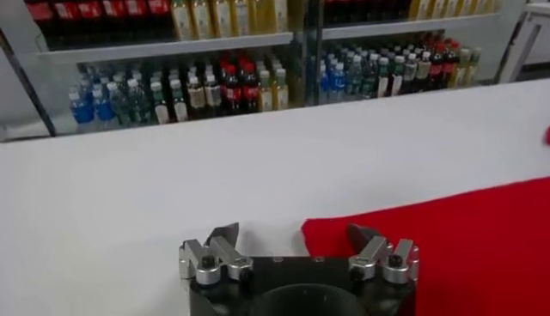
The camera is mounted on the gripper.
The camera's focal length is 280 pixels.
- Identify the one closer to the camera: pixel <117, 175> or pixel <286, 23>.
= pixel <117, 175>
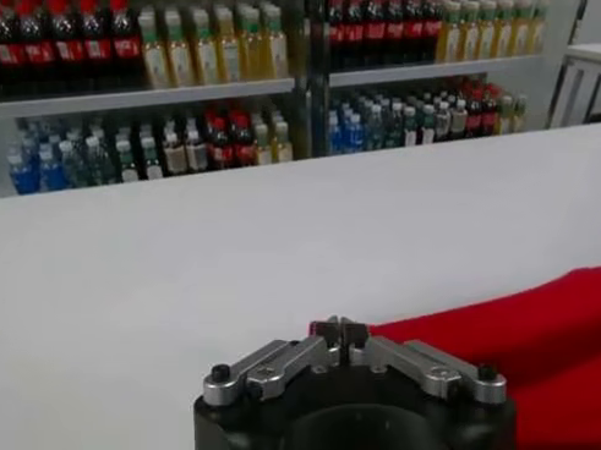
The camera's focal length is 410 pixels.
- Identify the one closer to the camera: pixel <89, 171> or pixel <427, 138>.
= pixel <89, 171>
